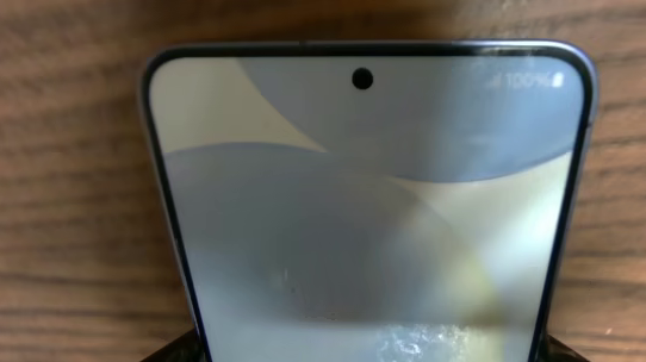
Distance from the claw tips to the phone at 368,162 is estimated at 52 mm.
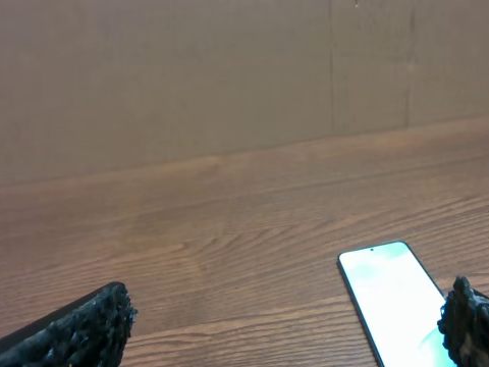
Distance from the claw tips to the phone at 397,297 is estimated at 230 mm.
